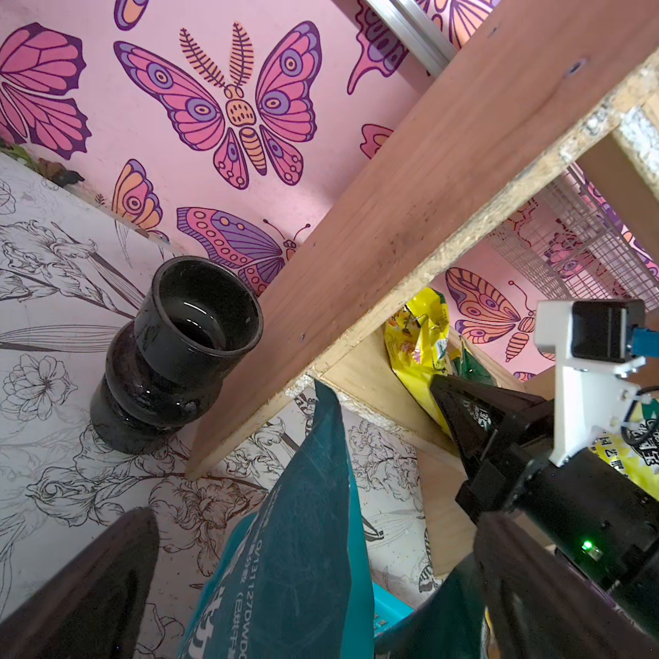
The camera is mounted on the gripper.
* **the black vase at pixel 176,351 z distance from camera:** 25.9 cm.
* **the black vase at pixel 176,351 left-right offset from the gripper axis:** Left 9.9 cm.
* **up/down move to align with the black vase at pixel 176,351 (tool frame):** Down 4.5 cm.
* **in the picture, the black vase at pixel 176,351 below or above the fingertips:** Above.
